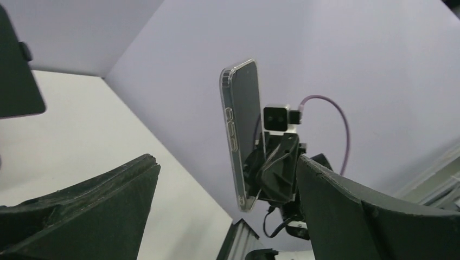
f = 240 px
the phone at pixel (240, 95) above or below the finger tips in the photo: above
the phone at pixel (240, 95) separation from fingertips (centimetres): 8.4
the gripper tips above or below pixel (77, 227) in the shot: above
